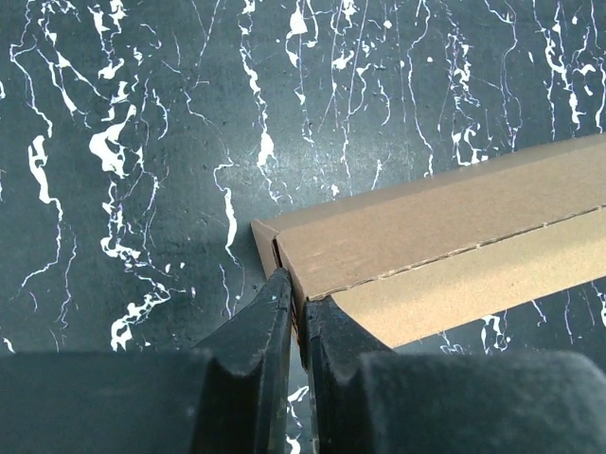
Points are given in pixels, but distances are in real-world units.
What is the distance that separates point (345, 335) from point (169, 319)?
28.2 centimetres

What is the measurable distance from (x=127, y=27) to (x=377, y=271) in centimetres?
29.8

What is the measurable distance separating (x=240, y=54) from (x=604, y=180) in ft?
0.895

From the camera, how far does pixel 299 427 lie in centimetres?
35.9

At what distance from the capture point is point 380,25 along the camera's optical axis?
0.358m

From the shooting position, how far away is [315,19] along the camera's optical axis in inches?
13.72

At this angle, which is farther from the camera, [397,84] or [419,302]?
[397,84]

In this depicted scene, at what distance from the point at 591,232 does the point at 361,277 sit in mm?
119

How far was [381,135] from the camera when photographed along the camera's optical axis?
36.1 cm

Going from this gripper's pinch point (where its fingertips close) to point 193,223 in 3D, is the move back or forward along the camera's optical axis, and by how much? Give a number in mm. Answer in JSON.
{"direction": "forward", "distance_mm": 189}

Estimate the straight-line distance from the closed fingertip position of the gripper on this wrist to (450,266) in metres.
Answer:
0.065

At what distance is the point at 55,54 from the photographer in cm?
31.7

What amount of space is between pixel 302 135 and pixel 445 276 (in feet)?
0.702

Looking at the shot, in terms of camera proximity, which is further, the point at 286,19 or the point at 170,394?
the point at 286,19

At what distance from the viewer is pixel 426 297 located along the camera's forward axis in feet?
0.555

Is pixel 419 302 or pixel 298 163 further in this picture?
pixel 298 163

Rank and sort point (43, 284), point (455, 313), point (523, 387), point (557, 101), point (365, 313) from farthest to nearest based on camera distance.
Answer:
point (557, 101)
point (43, 284)
point (455, 313)
point (365, 313)
point (523, 387)

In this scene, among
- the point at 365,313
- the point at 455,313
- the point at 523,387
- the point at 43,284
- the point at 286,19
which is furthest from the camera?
the point at 286,19

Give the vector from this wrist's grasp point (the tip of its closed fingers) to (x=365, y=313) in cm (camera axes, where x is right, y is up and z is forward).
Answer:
(2.6, -1.4, 0.8)

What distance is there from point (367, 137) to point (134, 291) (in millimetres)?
236

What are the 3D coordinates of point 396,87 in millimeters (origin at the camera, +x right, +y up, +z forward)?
(83, 123, 362)

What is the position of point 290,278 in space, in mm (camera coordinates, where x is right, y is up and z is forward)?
(-4, -18, 144)

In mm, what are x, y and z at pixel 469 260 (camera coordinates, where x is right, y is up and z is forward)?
(70, -14, 172)

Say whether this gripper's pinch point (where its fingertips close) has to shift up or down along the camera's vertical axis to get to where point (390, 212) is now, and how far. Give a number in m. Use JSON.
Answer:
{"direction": "up", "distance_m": 0.025}

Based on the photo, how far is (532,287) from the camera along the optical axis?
19.0cm

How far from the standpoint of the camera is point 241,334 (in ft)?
0.287

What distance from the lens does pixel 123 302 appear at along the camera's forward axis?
13.05 inches
